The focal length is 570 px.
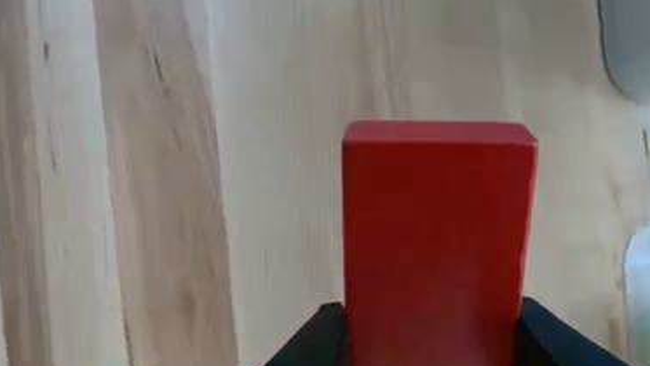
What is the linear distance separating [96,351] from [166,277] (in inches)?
1.56

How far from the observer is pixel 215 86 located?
0.809 feet

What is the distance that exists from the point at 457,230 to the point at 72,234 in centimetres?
18.9

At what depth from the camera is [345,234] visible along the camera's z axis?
0.091m

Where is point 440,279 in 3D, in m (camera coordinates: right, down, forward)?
(0.019, 0.016, 0.090)

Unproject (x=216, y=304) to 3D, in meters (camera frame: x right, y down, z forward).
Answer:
(-0.045, 0.051, 0.239)

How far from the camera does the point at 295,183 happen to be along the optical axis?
0.815 feet

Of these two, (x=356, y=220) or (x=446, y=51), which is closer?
(x=356, y=220)

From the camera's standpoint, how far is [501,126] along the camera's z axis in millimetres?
93

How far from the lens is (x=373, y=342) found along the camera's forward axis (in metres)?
0.095

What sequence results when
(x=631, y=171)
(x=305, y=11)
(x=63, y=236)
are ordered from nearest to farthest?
1. (x=63, y=236)
2. (x=305, y=11)
3. (x=631, y=171)

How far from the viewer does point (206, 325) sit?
237mm

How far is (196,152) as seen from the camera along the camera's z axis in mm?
243

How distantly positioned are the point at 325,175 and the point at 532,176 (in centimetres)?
16.9

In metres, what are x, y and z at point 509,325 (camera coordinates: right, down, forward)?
(0.031, 0.024, 0.091)

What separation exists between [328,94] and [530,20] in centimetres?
10.8

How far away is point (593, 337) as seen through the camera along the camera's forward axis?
0.872 ft

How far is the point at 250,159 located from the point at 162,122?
0.125 ft

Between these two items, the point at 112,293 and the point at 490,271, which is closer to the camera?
the point at 490,271

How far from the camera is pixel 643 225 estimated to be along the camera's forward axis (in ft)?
0.903

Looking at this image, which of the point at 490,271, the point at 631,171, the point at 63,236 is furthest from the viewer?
the point at 631,171

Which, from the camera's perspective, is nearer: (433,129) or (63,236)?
(433,129)

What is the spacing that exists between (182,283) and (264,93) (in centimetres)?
8.8
